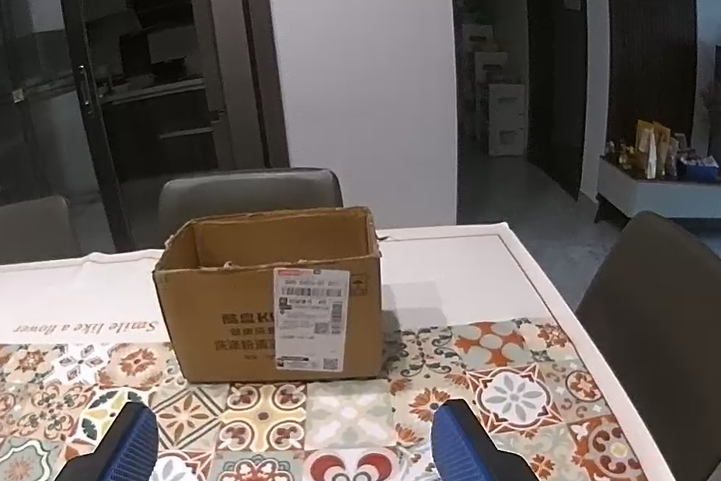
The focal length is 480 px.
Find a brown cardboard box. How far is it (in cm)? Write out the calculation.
Pixel: (228, 296)
Endpoints: (160, 303), (380, 291)
Apparent size = √((380 − 160)² + (303 − 291)²) = 220 px
Actual size ≈ 22.7 cm
Distance = focal length × actual size ÷ apparent size = 480 × 22.7 ÷ 220 = 49.5 cm
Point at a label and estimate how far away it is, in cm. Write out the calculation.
Pixel: (309, 300)
Endpoints: (274, 318), (347, 321)
Apparent size = √((347 − 274)² + (321 − 318)²) = 73 px
Actual size ≈ 7.4 cm
Distance = focal length × actual size ÷ apparent size = 480 × 7.4 ÷ 73 = 48.7 cm
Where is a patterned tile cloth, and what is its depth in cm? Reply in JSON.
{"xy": [275, 458], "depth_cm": 44.3}
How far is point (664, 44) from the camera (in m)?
1.78
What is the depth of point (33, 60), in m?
1.56
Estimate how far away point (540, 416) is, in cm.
43.5
